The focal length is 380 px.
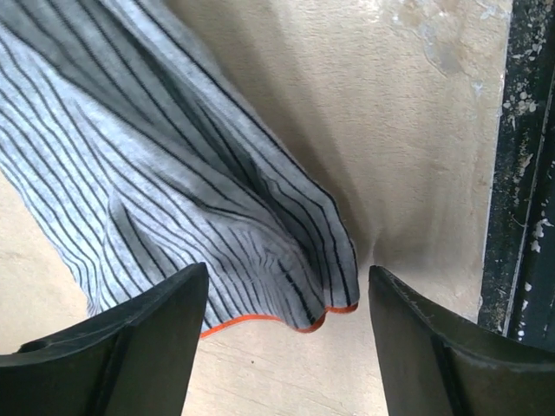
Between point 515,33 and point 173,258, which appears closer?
point 515,33

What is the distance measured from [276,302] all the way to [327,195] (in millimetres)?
49

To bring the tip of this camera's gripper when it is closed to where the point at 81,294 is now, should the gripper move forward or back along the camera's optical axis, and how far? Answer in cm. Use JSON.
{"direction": "forward", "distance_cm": 8.7}

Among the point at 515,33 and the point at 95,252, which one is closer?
the point at 515,33

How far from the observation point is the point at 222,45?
131 millimetres

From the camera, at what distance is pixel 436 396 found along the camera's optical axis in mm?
69

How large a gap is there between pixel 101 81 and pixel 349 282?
0.119 m

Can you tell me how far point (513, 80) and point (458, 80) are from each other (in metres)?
0.016

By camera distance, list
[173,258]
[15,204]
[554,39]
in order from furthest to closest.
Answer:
[15,204]
[173,258]
[554,39]

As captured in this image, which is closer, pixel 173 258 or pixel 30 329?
pixel 173 258

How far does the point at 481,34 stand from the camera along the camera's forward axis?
10.3 cm

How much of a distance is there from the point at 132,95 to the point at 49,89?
0.031 m

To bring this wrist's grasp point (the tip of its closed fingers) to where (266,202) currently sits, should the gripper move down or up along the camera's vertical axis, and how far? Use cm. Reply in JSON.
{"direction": "up", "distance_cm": 2.7}

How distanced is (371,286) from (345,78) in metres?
0.073

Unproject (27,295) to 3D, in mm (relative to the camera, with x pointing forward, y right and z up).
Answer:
(257, -164, -57)

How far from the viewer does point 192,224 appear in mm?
145

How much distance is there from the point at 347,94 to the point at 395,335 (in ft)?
0.254

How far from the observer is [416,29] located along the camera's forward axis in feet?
0.355

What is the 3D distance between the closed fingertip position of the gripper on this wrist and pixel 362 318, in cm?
4.9

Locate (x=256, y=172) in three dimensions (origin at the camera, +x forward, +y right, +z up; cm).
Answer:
(13.8, -0.7, 1.3)

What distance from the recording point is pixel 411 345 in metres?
0.085

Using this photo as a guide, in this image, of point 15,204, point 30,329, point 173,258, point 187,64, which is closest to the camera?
point 187,64

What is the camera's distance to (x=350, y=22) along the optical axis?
114 millimetres

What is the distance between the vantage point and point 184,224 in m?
0.146

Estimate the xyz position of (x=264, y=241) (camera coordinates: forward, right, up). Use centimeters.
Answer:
(14.0, -0.5, -1.2)

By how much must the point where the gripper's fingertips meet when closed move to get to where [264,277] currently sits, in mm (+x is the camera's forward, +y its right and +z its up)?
(0, -9, -2)

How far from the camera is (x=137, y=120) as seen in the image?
138 millimetres
